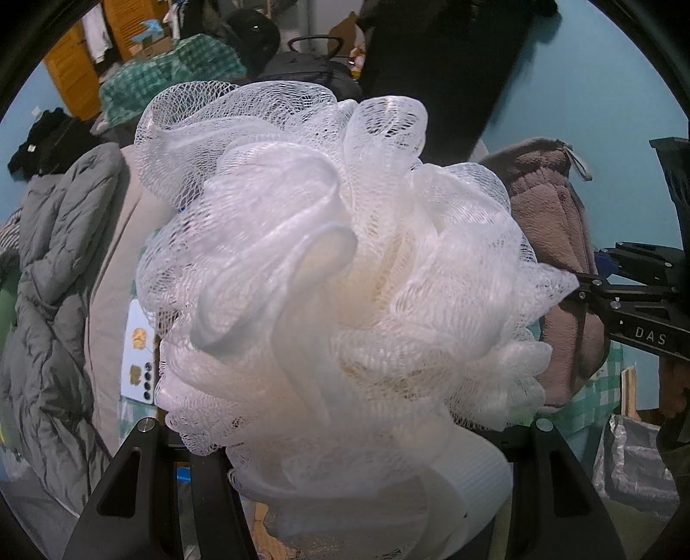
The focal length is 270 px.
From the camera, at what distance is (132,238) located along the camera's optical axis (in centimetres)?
62.5

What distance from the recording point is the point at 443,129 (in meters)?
0.93

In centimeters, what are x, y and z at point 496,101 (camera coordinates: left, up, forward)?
(-61.9, 77.0, 73.2)

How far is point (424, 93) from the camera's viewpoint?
2.491 feet

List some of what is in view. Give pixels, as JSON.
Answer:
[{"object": "white mesh bath pouf", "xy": [337, 276]}]

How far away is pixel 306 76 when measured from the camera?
82.6cm

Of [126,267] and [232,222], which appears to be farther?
[126,267]

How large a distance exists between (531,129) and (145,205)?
4.475 feet

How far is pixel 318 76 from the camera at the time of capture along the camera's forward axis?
0.83m

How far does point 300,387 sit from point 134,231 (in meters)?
0.90

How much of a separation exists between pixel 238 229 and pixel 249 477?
0.06 m

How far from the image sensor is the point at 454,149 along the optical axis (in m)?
1.03

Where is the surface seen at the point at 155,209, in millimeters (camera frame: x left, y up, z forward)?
(605, 260, 664)

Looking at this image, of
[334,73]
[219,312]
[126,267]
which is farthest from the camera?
[334,73]

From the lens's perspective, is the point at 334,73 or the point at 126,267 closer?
the point at 126,267

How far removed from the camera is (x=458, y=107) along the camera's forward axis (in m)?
0.80

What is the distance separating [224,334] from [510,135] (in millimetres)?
1171

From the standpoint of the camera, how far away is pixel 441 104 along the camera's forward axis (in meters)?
0.80
